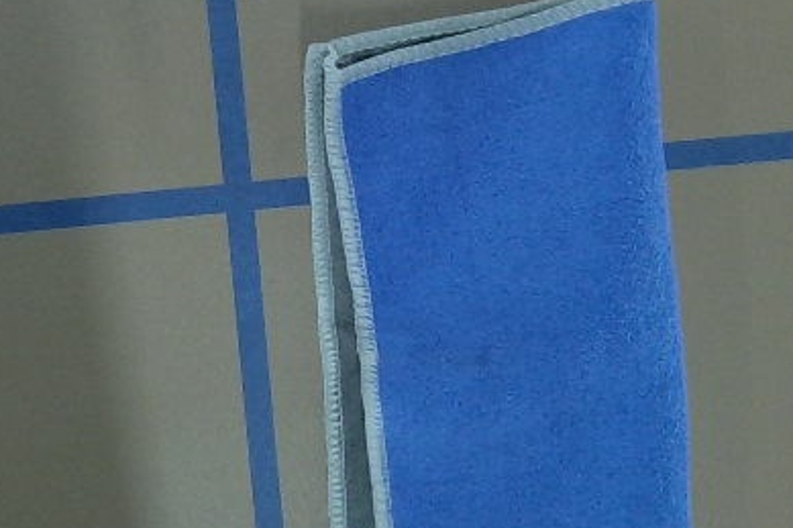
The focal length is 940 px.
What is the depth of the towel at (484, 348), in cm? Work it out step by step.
Physical size: about 12.5 cm
Opposite edges: (322, 359), (680, 335)
Size in pixels = sqrt((680 - 322)^2 + (359 - 335)^2) = 359 px
Depth = focal length * physical size / size in pixels = 940 * 12.5 / 359 = 32.7 cm
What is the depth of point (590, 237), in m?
0.325
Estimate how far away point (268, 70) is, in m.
0.326
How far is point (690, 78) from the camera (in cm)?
33.1
